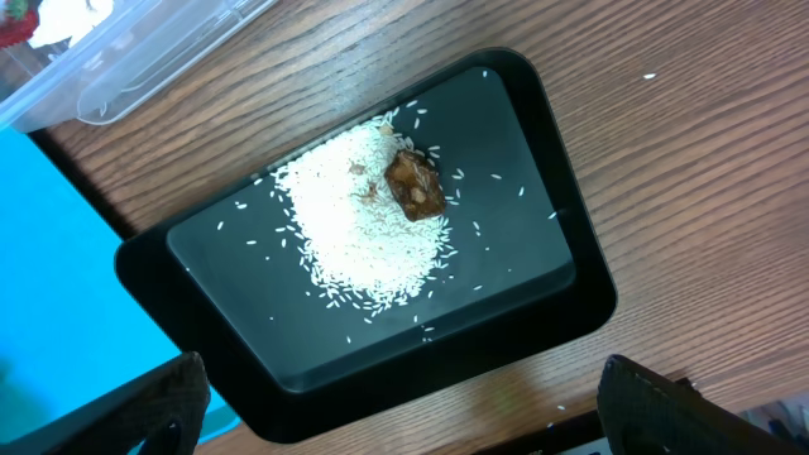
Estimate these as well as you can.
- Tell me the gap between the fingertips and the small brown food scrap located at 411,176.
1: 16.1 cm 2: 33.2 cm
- 1
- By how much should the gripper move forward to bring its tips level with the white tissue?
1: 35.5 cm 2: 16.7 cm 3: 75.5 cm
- 2
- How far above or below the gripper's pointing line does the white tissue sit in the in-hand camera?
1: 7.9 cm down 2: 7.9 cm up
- 2
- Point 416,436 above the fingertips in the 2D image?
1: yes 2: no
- 2
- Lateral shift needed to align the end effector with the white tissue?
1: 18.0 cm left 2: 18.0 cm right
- 1
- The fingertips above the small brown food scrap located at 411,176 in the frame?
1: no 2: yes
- 1
